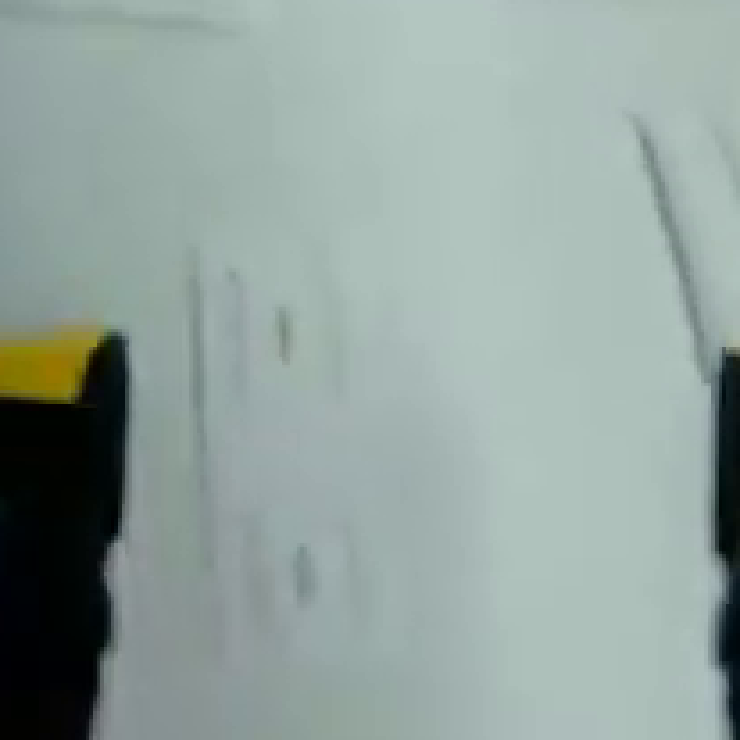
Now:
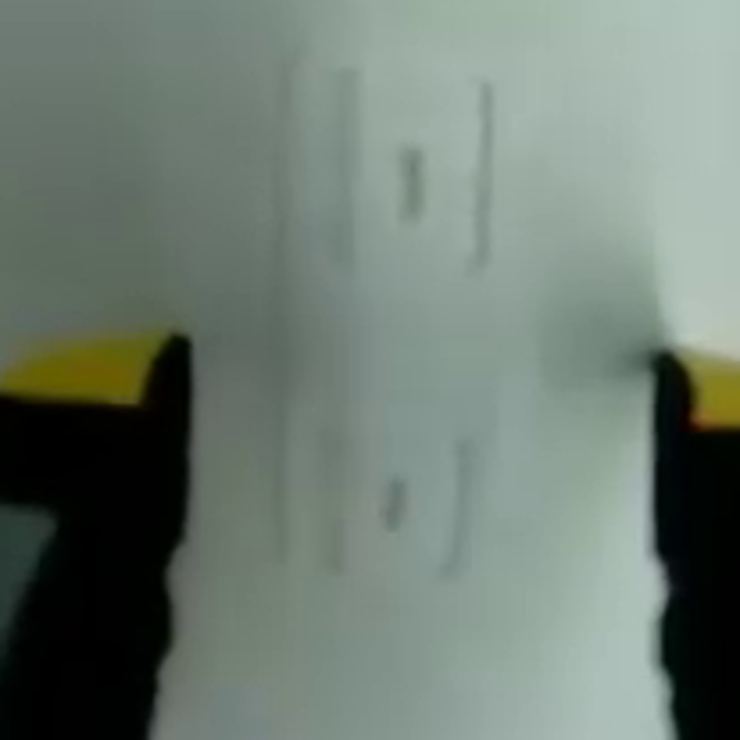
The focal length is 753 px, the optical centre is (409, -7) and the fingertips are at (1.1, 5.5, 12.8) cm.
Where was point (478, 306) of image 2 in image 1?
[348, 424]
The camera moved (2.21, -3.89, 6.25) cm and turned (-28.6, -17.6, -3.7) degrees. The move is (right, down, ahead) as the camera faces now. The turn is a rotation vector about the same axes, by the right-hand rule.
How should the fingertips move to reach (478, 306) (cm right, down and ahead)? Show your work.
In image 1: (348, 424)
Lens distortion: too large to triangulate
Depth ≈ 11.8 cm
Right of the camera ≈ 1.2 cm
Down from the camera ≈ 5.2 cm
Offset = (right, down, depth) - fingertips = (1.2, 5.2, 11.8) - (1.1, 5.5, 12.8) = (0.1, -0.3, -1.0) cm
Between the fingers? yes
